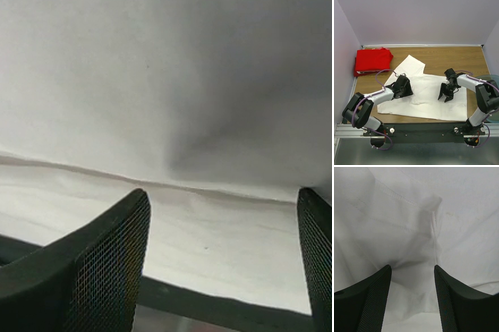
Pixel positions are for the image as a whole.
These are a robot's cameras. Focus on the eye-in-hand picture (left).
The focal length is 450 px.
line length the hem @ (213,188) to the spot at (272,98):
61 millimeters.
camera-nearest of the hem @ (213,188) and the spot at (233,143):
The spot at (233,143).
depth to the spot at (312,187):
137 millimeters.
Euclidean the spot at (233,143)–the spot at (158,159):
36 millimeters.
the spot at (205,296) distance from viewpoint:
329 millimeters.
the spot at (77,131) depth (from camera):
163 millimeters.
depth at the spot at (158,159):
158 millimeters.
point-to-point distance the spot at (205,296)–the spot at (77,131):
206 millimeters.
